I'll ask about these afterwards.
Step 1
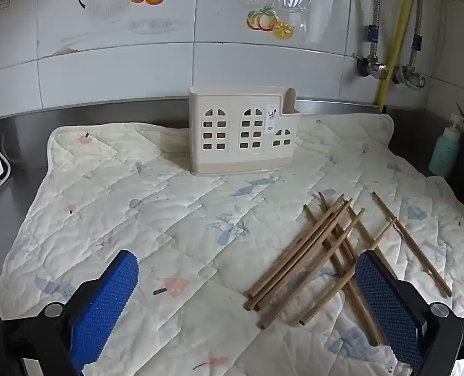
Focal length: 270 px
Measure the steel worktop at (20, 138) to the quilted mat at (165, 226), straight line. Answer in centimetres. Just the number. 42.6
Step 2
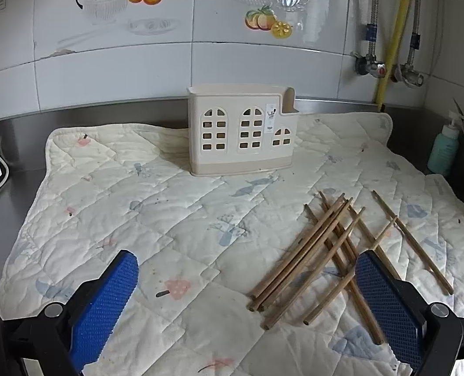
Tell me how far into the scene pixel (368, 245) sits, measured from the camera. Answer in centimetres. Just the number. 31.9
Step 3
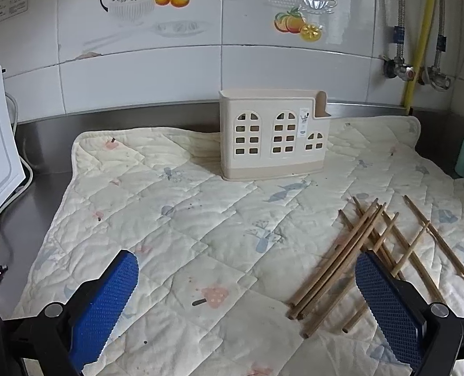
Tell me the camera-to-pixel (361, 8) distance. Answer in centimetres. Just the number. 42.7
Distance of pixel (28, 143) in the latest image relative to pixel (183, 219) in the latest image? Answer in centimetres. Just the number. 42.6
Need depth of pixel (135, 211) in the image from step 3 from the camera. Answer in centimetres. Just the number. 37.5
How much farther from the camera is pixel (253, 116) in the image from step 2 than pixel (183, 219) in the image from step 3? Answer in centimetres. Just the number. 6.1
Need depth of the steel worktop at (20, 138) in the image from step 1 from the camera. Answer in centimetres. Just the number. 45.4
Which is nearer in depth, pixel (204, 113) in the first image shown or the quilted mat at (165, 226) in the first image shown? quilted mat at (165, 226) in the first image shown
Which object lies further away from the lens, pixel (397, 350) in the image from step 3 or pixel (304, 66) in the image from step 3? pixel (304, 66) in the image from step 3
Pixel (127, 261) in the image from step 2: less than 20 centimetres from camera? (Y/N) Y.
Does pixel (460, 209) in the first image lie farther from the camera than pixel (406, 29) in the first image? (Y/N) N.
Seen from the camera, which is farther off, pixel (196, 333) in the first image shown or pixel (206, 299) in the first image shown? pixel (206, 299) in the first image shown
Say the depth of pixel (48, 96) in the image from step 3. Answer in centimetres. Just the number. 44.3
